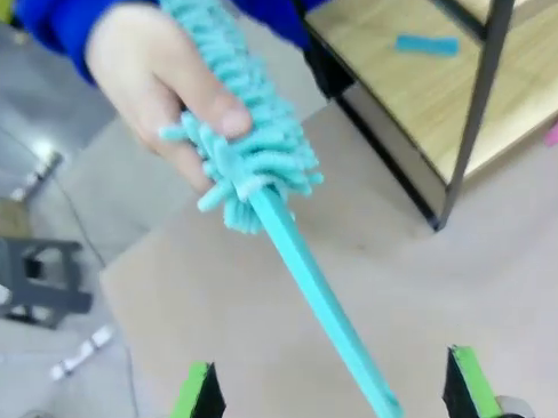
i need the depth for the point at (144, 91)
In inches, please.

Roughly 7.6 in from the viewpoint.

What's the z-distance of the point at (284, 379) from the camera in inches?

It's 16.9 in away.

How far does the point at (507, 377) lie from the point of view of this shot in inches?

That's 14.0 in.

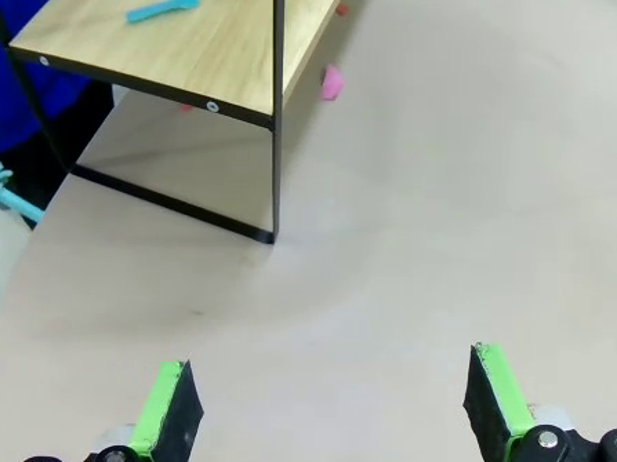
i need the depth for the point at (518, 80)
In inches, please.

Roughly 20.4 in from the viewpoint.

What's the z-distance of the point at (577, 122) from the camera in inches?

It's 19.6 in away.

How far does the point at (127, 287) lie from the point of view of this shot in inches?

That's 15.1 in.

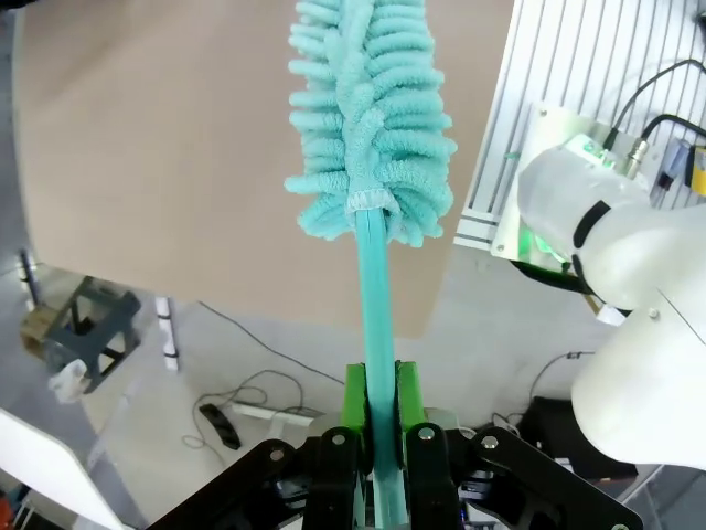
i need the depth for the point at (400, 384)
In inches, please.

Roughly 5.1 in from the viewpoint.

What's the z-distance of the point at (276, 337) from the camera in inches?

It's 65.8 in away.

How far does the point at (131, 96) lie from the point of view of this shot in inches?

That's 14.7 in.

